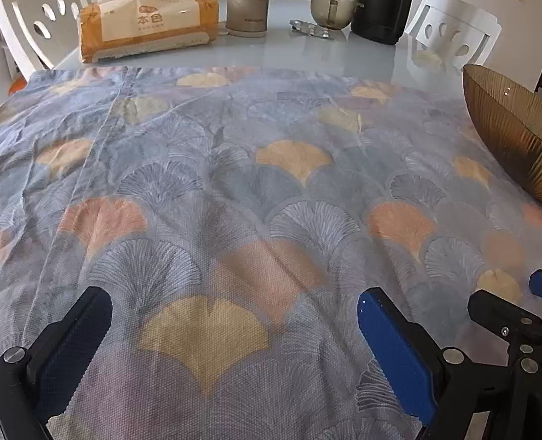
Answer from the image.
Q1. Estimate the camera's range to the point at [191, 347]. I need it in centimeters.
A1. Somewhere near 12.6cm.

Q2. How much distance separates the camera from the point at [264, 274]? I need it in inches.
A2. About 6.2in.

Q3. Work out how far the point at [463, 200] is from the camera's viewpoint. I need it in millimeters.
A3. Looks like 229mm.

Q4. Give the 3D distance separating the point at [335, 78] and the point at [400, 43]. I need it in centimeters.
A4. Just about 42.4cm.

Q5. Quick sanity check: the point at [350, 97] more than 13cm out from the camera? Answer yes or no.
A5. yes

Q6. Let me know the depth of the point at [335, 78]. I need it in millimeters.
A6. Maybe 350mm.

